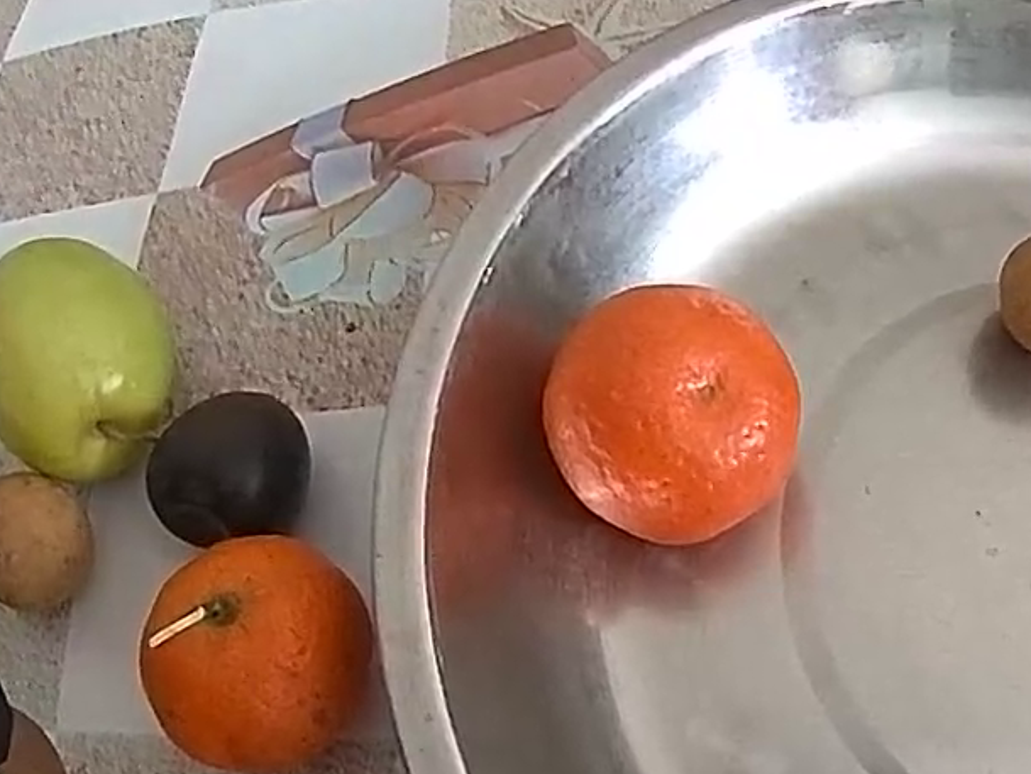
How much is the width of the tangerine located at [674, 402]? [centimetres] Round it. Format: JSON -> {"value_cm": 4}
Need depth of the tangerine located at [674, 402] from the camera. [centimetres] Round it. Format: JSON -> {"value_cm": 15}
